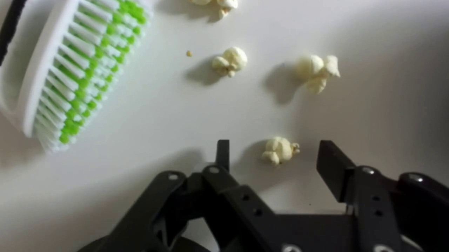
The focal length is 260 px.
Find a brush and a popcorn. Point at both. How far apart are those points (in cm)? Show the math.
Brush: at (74, 72), depth ≈ 12.8 cm
Popcorn: at (280, 151), depth ≈ 16.9 cm
Gap across the image ≈ 11.9 cm
Depth gap = 16.9 - 12.8 = 4.1 cm
Total distance = √(gap across the image² + depth gap²) = √(11.9² + 4.1²) = 12.6 cm
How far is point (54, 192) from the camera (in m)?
0.18
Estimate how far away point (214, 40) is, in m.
0.16
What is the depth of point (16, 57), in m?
0.15
